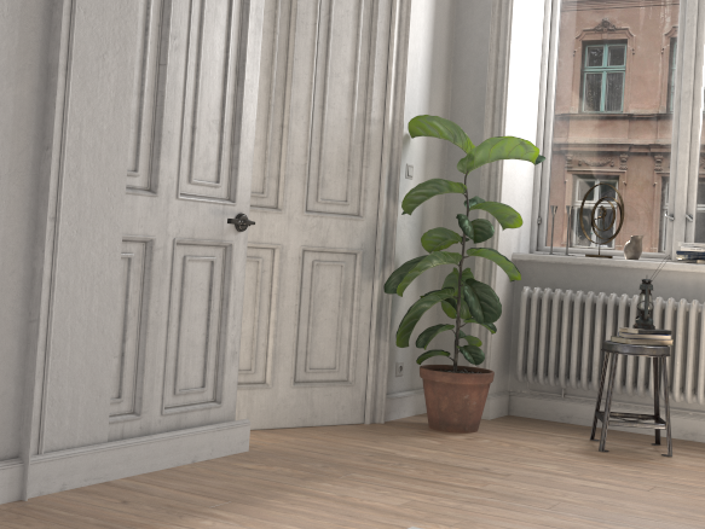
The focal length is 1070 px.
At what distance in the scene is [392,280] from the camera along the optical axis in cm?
551

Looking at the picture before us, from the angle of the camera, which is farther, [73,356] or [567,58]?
[567,58]

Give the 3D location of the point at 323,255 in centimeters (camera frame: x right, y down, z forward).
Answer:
(-14, -5, 544)

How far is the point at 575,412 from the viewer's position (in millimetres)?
6014

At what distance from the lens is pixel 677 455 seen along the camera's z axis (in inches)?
204

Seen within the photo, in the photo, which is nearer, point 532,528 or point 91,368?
point 532,528

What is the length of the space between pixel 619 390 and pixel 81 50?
3402mm

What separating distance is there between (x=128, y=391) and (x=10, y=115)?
118cm

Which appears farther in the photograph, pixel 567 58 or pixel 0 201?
pixel 567 58

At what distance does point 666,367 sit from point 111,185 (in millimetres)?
3128

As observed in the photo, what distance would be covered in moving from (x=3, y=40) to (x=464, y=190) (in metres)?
2.75

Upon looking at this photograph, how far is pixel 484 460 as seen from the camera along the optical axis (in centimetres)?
479

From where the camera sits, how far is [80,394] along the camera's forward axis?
3.88 meters

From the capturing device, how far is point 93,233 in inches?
153

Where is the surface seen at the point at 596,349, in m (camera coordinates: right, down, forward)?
(1.33, 0.46, 5.79)

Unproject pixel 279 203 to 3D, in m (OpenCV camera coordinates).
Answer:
(-0.35, -0.30, 5.26)

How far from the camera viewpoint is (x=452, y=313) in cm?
584

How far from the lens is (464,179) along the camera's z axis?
560 cm

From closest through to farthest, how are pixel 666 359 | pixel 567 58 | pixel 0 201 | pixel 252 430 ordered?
pixel 0 201
pixel 252 430
pixel 666 359
pixel 567 58

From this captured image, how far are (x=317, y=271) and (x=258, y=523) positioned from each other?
6.79 feet

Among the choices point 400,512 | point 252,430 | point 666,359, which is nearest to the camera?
point 400,512

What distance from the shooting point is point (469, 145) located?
560cm

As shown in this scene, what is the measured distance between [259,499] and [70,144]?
141 cm
